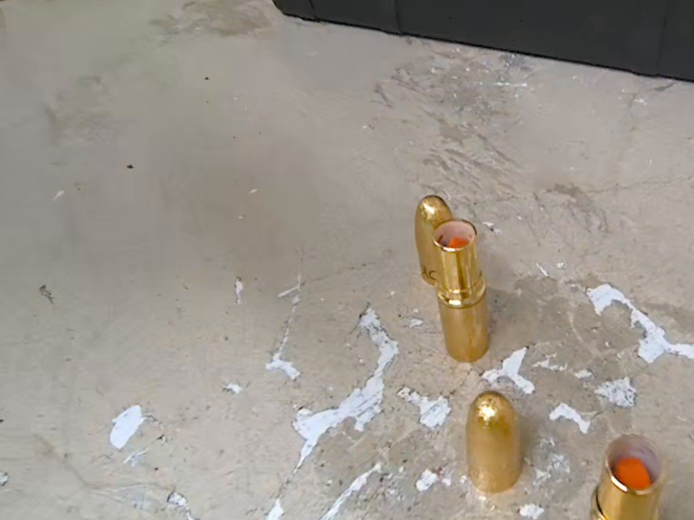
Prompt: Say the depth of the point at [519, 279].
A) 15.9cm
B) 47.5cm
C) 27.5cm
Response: C

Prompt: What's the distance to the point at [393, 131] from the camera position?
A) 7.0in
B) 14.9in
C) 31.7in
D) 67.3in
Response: B

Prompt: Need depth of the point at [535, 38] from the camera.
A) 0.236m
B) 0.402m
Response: B

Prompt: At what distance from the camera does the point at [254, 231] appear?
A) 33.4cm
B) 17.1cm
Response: A

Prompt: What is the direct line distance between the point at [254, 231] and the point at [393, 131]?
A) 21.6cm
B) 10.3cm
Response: B

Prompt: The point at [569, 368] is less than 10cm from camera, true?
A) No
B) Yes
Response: A

